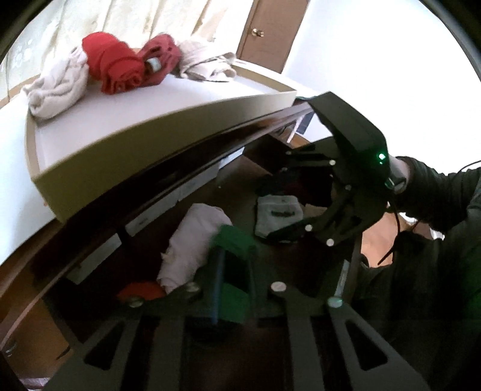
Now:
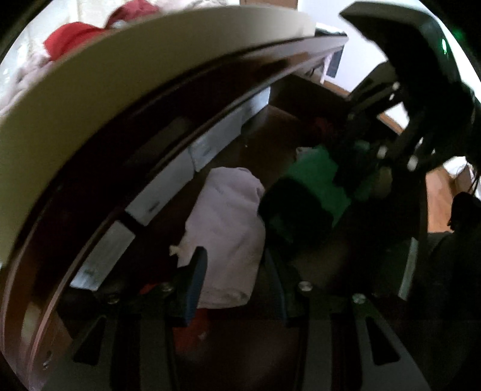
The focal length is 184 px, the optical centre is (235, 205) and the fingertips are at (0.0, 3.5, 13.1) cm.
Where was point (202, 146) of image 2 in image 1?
[187, 182]
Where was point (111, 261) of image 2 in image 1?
[97, 260]
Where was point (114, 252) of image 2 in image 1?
[101, 254]
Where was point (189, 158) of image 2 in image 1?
[177, 190]
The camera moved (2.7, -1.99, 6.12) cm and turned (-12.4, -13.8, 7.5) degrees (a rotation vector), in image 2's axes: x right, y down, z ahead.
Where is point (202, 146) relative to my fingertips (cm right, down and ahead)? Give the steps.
Match in image 1: (187, 182)
Lens distortion: small
Without the rotation = (187, 182) rotated by (12.4, 13.8, -7.5) degrees = (226, 145)
Shift in x = 226 − 202 = 24 px
Pixels from centre = 226 − 235 = -9 px
Depth = (focal length × move right − pixels from centre × move ahead) / shift = (184 × 2.7 − (-9) × 6.12) / 24 = (496.8 − (-55.08)) / 24 = 551.88 / 24 = 23.0 cm
Right of the camera ≈ -4.3 cm
Down from the camera ≈ -7.6 cm
Offset = (right, down, depth) − fingertips = (-4.3, -7.6, 23.0) − (0.0, 3.5, 13.1) = (-4.3, -11.1, 9.9) cm
Between the fingers? no
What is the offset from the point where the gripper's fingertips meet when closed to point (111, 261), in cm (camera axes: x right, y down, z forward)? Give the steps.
Match in image 1: (97, 260)
Lens distortion: large, but it has little effect on this depth
Without the rotation = (97, 260) rotated by (12.4, 13.8, -7.5) degrees = (165, 226)
Shift in x = 165 − 111 = 54 px
Pixels from centre = 165 − 235 = -70 px
Depth = (focal length × move right − pixels from centre × move ahead) / shift = (184 × 2.7 − (-70) × 6.12) / 54 = (496.8 − (-428.4)) / 54 = 925.2 / 54 = 17.1 cm
Right of the camera ≈ -14.4 cm
Down from the camera ≈ 6.5 cm
Offset = (right, down, depth) − fingertips = (-14.4, 6.5, 17.1) − (0.0, 3.5, 13.1) = (-14.4, 3.0, 4.0) cm
Between the fingers? no
